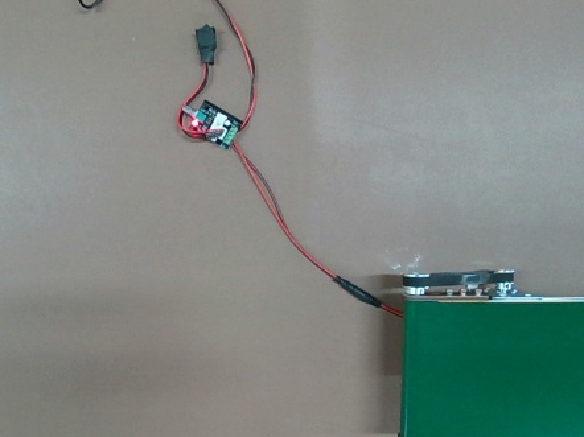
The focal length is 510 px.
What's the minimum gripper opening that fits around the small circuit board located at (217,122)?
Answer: 1.9 in
